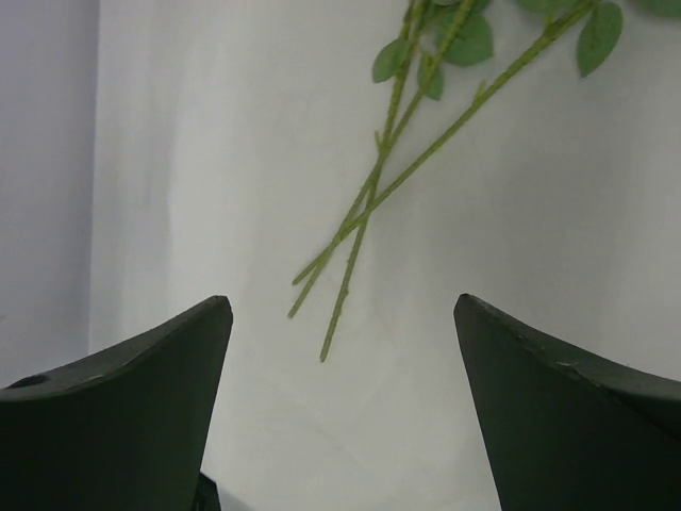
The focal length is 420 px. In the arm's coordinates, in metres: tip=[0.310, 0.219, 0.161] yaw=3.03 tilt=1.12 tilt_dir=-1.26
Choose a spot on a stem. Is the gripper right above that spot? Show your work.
Stem: pixel (559, 27)
Spot straight below the gripper: (494, 297)
Offset right in the picture ≈ 0.047 m
Offset up in the picture ≈ 0.148 m
Picture right, in the arm's axes = (cos(yaw), sin(yaw)) = (cos(3.03), sin(3.03)) = (-0.994, 0.111)
Picture up, in the arm's axes = (-sin(yaw), cos(yaw)) = (-0.111, -0.994)
Move = offset right × picture right + offset up × picture up = 0.047 × (-0.994, 0.111) + 0.148 × (-0.111, -0.994) = (-0.063, -0.142) m
Target = tip + move = (0.310, 0.219) + (-0.063, -0.142) = (0.247, 0.077) m
Distance to move = √((-0.063)² + (-0.142)²) = 0.155 m
Lined up (within 0.02 m)? 0.155 ≥ 0.02, so no
